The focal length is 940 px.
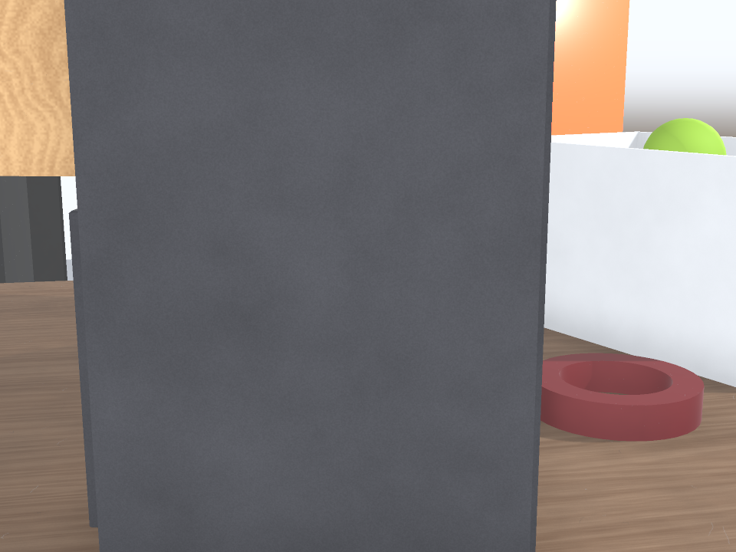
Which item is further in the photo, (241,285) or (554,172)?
(554,172)

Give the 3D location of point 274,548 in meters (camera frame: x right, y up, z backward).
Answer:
(-0.043, -0.124, -0.429)

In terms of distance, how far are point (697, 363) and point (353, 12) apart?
472 millimetres

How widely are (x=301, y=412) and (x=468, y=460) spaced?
0.076 metres

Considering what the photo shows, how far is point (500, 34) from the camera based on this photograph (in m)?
0.377

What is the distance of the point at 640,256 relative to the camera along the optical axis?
76.8 cm

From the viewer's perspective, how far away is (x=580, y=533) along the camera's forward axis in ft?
1.567

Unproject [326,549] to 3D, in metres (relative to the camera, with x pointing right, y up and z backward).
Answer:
(-0.019, -0.124, -0.427)

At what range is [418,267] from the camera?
398mm

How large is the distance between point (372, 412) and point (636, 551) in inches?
6.15

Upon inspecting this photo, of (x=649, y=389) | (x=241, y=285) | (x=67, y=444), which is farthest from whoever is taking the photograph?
(x=649, y=389)

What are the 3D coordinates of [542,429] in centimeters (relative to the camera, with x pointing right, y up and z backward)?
(11.4, -10.1, -62.0)

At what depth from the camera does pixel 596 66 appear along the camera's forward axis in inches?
99.22

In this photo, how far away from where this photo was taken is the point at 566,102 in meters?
2.525

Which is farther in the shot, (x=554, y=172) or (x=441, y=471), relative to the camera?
(x=554, y=172)

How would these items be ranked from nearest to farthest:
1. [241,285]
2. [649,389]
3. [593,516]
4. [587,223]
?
[241,285] → [593,516] → [649,389] → [587,223]

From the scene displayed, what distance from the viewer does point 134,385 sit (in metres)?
0.416

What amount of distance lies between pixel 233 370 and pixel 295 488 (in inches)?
2.39

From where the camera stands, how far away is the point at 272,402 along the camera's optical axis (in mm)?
414

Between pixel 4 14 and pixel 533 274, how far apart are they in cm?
25.3

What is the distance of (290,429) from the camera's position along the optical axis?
0.416 m

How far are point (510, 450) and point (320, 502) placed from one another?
0.088 meters
